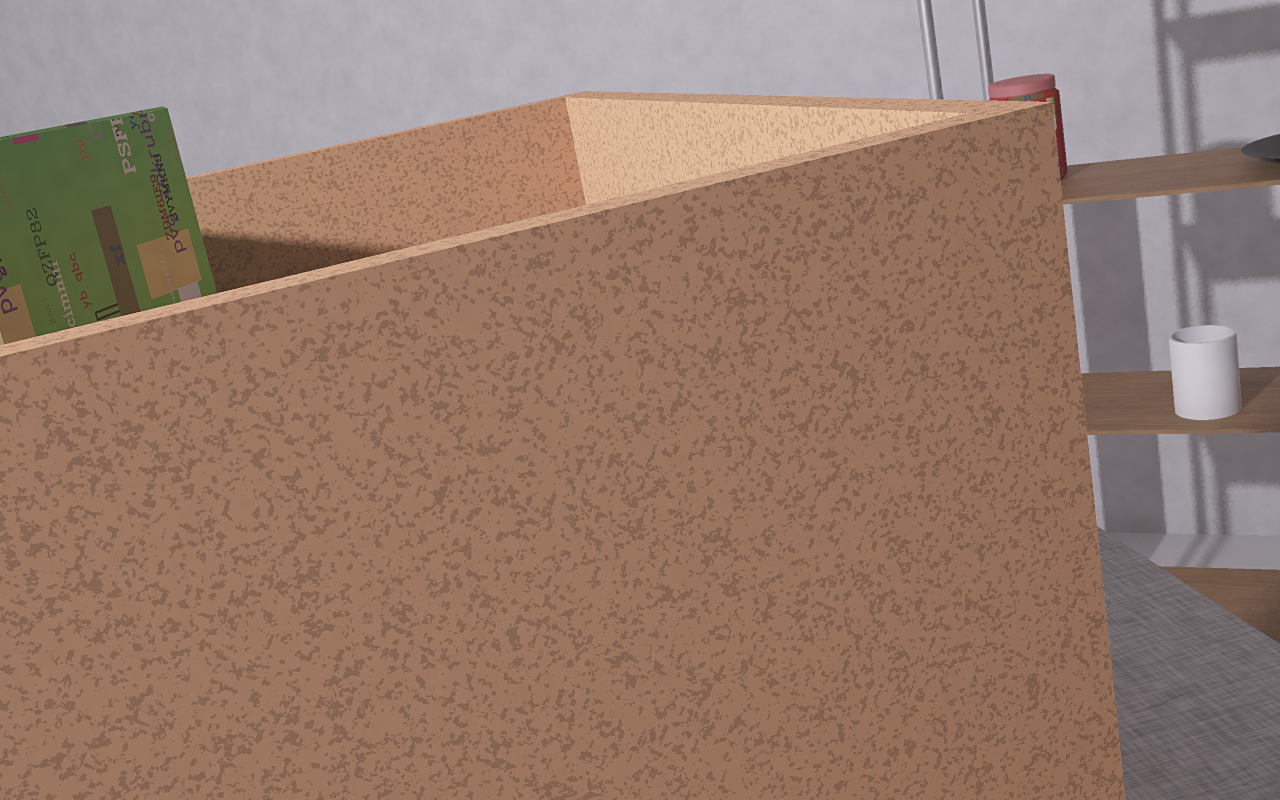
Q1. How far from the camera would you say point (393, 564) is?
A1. 250 mm

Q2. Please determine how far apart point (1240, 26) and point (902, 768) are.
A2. 2328 mm

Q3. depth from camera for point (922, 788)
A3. 298 mm

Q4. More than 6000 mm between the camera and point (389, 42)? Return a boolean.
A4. false

